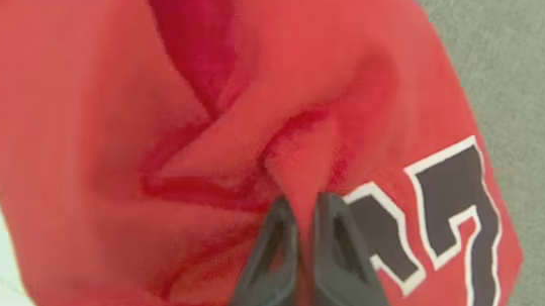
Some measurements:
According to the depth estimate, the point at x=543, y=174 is 24.1 centimeters from the camera.
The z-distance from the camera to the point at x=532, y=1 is 27.5 centimeters.
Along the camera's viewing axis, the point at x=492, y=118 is 24.5 centimeters out.
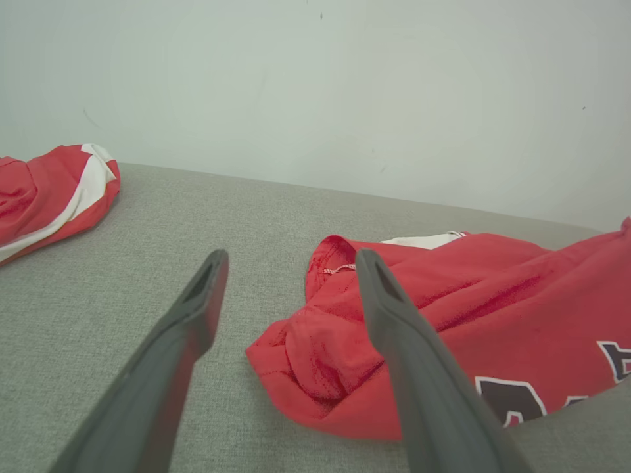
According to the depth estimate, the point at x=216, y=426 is 17.4 centimeters from the camera.
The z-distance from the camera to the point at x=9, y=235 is 21.9 centimeters.
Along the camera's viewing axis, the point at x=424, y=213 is 48.0 centimeters out.
